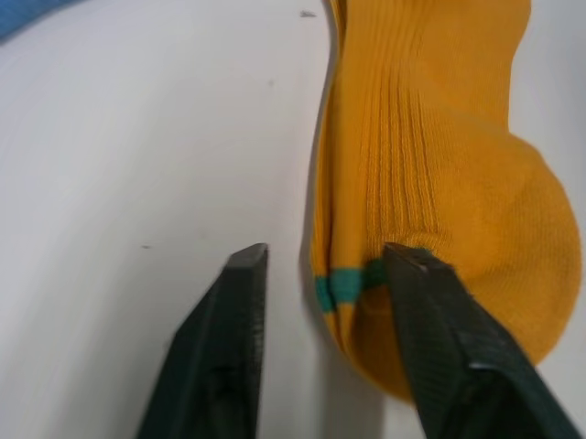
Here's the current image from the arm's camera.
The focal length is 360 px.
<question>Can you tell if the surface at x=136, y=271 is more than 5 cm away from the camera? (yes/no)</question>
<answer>Yes.</answer>
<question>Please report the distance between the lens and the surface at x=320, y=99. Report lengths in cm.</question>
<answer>14 cm.</answer>
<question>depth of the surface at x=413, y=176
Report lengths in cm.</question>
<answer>11 cm.</answer>
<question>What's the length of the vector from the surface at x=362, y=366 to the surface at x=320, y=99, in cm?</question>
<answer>10 cm.</answer>
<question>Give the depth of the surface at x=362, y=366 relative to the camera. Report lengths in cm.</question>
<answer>9 cm.</answer>
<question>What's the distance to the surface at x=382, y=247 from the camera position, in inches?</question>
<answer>4 in.</answer>
